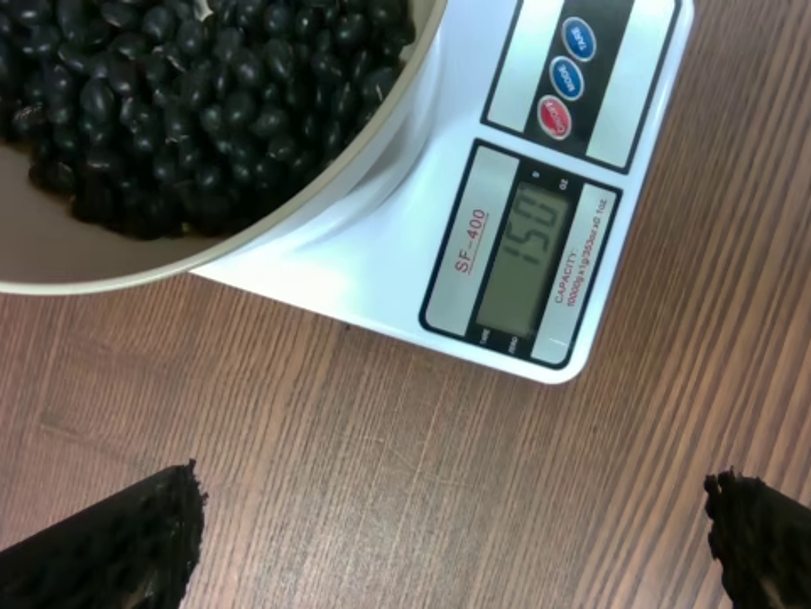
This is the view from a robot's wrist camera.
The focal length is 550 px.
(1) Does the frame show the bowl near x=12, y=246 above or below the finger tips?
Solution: above
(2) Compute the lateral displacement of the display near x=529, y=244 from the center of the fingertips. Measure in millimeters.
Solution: right 21 mm
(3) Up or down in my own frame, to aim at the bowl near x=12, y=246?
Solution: up
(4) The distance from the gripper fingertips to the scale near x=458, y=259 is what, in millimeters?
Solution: roughly 106 mm
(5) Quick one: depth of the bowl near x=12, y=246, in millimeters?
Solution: roughly 133 mm
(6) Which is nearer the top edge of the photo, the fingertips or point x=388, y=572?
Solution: the fingertips
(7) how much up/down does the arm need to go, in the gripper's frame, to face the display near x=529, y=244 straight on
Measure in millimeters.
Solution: up 7 mm
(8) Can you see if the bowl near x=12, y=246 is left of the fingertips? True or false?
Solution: true
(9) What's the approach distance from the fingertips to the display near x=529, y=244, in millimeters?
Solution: roughly 110 mm
